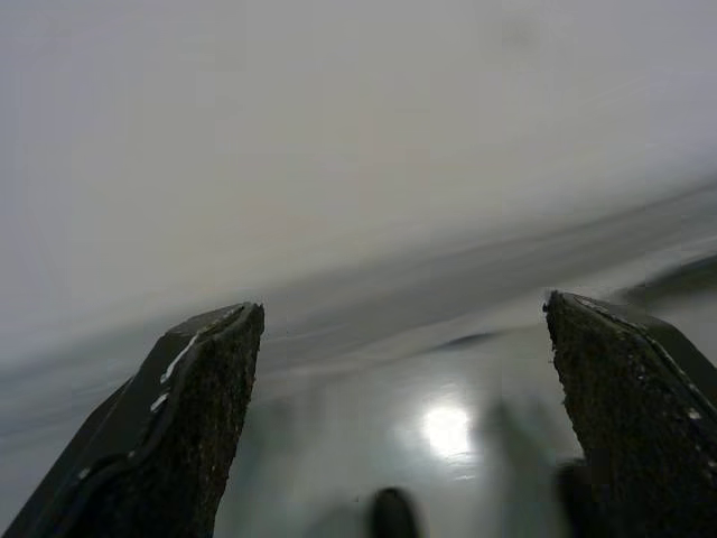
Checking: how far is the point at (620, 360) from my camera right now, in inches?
3.0 in, roughly.

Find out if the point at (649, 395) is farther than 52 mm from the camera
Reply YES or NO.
YES

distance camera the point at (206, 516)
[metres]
The point at (206, 516) sits about 0.078 m away.

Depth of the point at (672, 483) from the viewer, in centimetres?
That's 6.3 cm.

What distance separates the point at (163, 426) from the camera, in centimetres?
Looks like 6.2 cm.

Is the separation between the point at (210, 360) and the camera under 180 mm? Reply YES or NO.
YES

